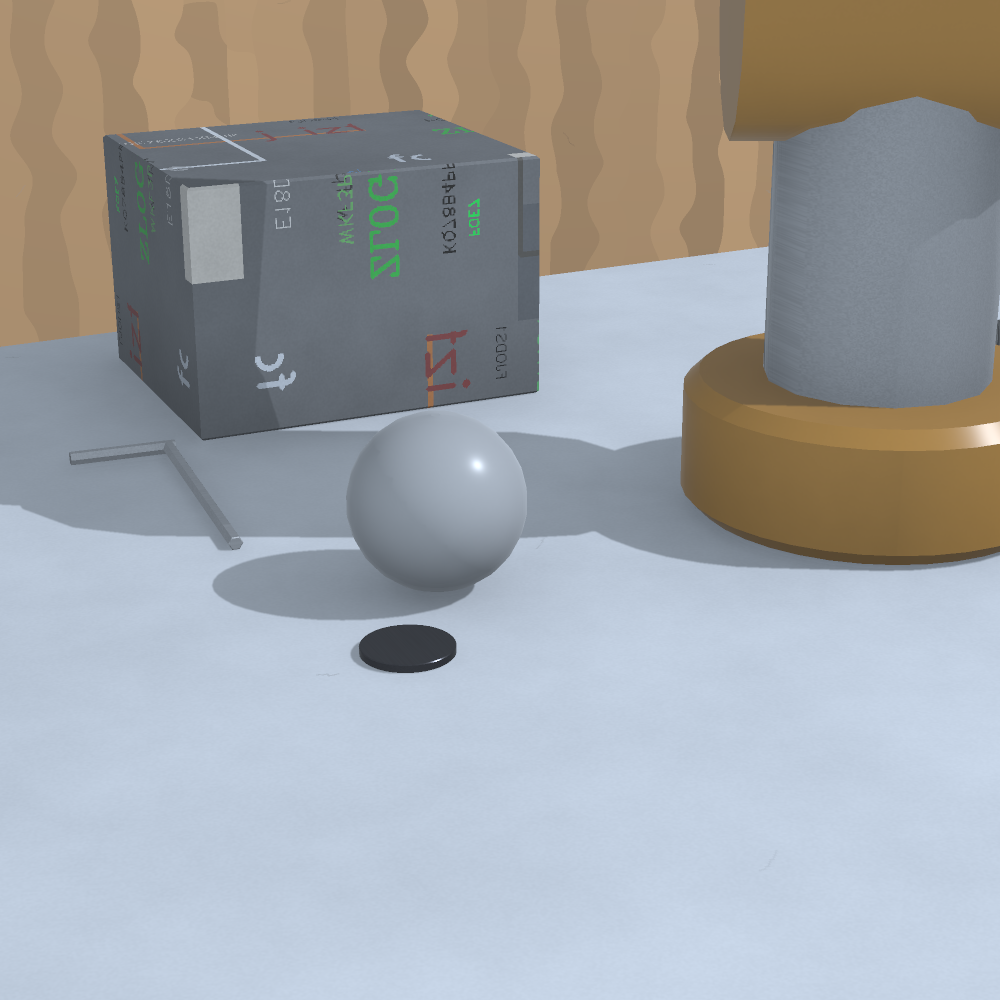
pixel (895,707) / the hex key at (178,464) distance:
0.224 metres
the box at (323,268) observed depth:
0.576 metres
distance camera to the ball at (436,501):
0.449 metres
